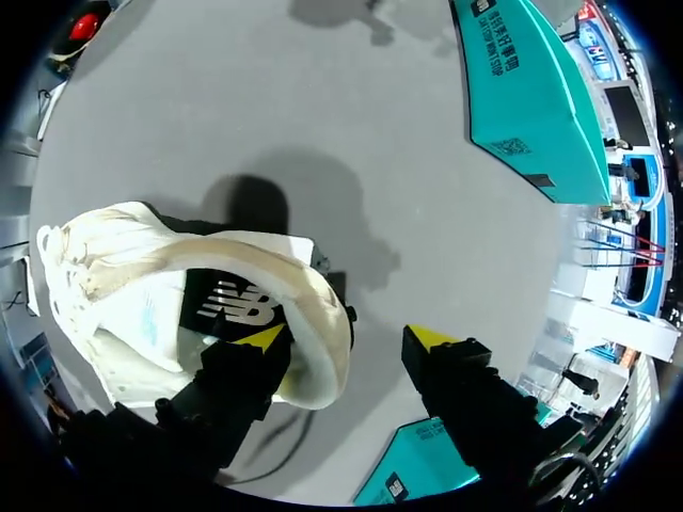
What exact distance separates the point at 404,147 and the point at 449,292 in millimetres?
163

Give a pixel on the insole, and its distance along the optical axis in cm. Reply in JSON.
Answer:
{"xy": [229, 305], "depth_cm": 13.2}

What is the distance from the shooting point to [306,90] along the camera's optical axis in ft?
0.542

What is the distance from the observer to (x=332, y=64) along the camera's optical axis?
16.8cm

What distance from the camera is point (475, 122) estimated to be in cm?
21.1

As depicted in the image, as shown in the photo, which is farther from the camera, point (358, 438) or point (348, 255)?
point (358, 438)

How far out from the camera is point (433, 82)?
0.658 feet

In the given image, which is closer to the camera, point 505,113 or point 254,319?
point 254,319

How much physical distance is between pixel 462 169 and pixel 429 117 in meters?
0.068

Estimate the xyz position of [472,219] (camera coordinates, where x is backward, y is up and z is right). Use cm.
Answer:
(-23.2, 3.1, 14.5)

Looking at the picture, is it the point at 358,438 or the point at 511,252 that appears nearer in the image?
the point at 358,438

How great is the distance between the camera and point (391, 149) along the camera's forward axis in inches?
7.65

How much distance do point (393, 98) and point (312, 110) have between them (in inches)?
3.33

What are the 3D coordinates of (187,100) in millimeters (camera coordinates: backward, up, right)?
(-133, 130, -143)

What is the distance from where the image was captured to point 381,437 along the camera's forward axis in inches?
9.43

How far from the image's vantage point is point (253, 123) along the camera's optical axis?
157 millimetres

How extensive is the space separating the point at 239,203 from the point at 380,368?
0.214m

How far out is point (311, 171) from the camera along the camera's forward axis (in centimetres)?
17.6
